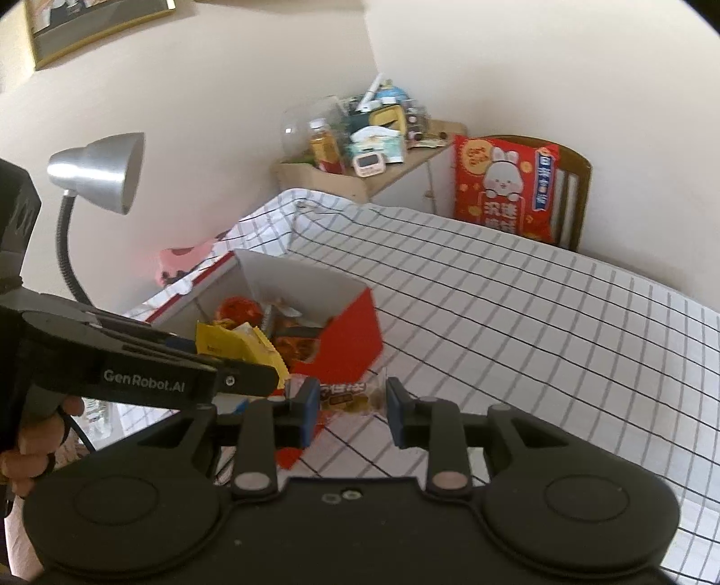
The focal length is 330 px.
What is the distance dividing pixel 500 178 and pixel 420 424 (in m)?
1.055

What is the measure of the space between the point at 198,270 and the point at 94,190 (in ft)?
1.049

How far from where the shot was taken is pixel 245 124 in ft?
2.653

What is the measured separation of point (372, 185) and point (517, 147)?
515mm

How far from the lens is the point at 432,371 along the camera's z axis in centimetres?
40.1

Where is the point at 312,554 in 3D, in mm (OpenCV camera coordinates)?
(-6, 37, 39)

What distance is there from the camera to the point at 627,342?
0.342 metres

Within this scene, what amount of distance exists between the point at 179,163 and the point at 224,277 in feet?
1.448

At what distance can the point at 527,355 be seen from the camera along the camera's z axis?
38.0cm

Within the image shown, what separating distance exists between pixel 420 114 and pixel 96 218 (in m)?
1.076

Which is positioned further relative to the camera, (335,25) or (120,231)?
(335,25)

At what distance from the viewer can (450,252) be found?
57.4 centimetres

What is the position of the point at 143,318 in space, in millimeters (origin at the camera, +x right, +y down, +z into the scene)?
(-415, 24, 566)

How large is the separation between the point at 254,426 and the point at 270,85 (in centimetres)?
102.6

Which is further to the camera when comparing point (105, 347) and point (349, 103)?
point (349, 103)

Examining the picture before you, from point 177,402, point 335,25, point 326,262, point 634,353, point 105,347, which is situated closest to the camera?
point 105,347

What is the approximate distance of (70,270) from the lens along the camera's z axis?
1.454 feet

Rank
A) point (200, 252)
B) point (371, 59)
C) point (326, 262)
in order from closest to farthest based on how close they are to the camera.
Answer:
point (326, 262)
point (200, 252)
point (371, 59)

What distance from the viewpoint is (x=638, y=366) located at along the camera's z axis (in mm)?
310

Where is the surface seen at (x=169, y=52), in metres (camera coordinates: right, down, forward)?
(-0.466, -0.638, 0.560)

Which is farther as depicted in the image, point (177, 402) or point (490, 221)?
point (490, 221)

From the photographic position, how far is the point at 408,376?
404mm

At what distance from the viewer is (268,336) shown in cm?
43.2
